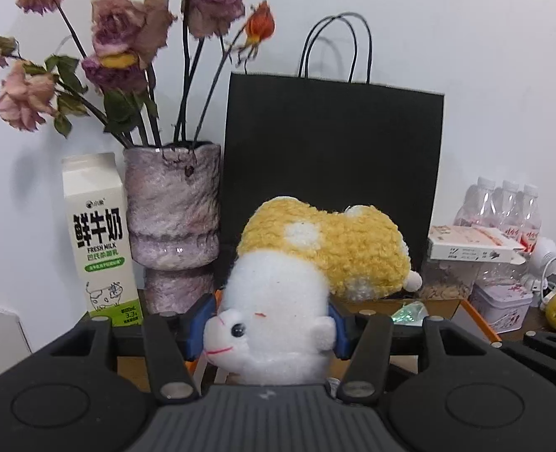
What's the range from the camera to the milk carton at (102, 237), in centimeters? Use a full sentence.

In this image, the depth of the milk carton at (102, 237) is roughly 31.8 centimeters.

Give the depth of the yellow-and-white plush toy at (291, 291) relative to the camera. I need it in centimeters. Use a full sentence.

The yellow-and-white plush toy at (291, 291) has a depth from the camera of 12.7 centimeters.

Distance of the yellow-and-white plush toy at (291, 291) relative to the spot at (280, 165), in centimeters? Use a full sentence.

Measured in 3D, the distance from the spot at (280, 165) to the yellow-and-white plush toy at (291, 291) is 23.3 centimeters.

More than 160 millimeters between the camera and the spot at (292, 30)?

Yes

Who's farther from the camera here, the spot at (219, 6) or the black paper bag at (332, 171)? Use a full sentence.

Checking the spot at (219, 6) against the black paper bag at (332, 171), the farther from the camera turns out to be the black paper bag at (332, 171).

